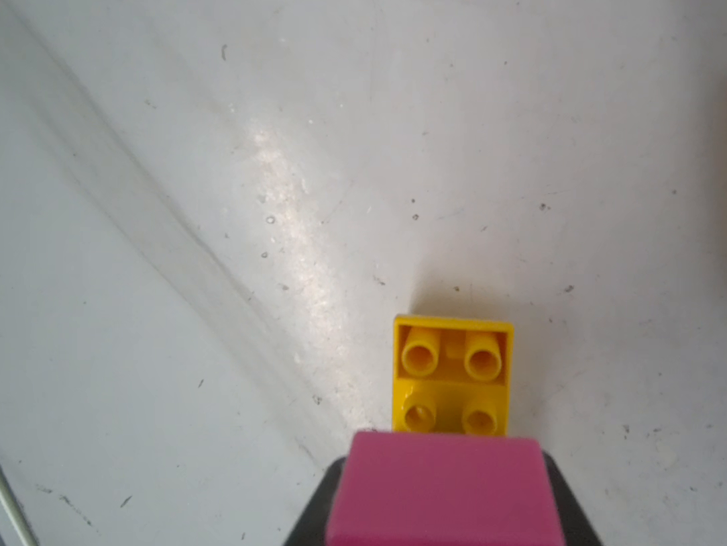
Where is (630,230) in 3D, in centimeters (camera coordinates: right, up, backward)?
(7.5, 1.1, -11.5)

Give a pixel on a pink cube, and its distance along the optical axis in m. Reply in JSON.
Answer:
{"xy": [440, 493], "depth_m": 0.069}

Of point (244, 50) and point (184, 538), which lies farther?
point (184, 538)

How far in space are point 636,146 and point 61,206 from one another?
171mm

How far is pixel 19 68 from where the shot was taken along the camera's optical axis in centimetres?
14.5

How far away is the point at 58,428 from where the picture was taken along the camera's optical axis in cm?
18.2

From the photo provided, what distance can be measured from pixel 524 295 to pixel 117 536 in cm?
16.9

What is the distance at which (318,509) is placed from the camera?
0.272 ft

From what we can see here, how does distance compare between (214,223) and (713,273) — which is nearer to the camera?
(713,273)

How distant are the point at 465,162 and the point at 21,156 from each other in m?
0.14

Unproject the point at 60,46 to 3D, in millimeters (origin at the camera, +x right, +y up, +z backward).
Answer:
(-85, 61, -140)

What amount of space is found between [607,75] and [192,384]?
0.15 metres

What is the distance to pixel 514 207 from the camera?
12.1cm

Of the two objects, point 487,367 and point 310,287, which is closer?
point 487,367

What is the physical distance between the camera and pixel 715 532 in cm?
13.5

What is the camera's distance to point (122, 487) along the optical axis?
0.599ft

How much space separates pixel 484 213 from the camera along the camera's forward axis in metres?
0.12

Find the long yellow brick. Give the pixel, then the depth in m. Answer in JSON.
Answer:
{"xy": [453, 376], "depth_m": 0.123}

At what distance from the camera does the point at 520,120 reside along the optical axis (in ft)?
0.37
